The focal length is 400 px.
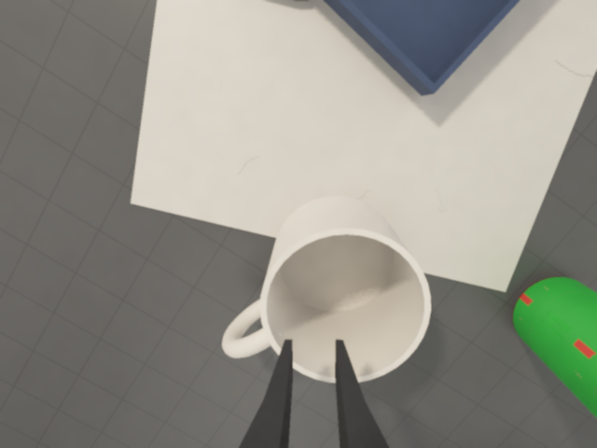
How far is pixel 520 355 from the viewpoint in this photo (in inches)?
11.22

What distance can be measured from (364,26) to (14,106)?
8.53 inches

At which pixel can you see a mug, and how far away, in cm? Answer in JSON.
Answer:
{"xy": [338, 293], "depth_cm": 27.1}

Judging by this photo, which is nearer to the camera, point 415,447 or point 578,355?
point 578,355

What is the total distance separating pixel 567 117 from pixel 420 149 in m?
0.09

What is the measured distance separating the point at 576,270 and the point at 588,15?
6.11 inches

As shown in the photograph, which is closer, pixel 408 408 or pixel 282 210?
pixel 282 210

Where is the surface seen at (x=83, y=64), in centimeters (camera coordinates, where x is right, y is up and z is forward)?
(-12.9, 9.6, 24.3)

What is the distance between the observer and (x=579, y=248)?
264mm

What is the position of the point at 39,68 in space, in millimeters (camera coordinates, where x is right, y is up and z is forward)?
(-157, 94, 244)

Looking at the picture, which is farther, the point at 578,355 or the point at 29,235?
the point at 29,235

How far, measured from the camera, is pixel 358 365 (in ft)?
0.70

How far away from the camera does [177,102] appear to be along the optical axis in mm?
245

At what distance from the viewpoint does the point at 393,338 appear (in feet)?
0.71

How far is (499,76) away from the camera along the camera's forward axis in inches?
9.31

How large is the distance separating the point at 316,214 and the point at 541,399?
226 millimetres

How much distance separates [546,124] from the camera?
243mm

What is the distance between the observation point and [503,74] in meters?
0.24
